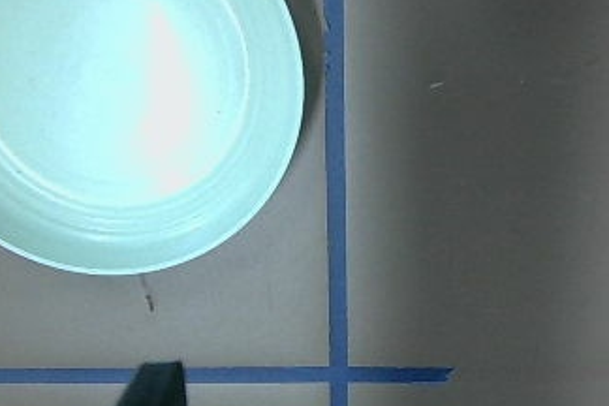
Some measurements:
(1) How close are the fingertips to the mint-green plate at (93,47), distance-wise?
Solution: Something like 324mm.
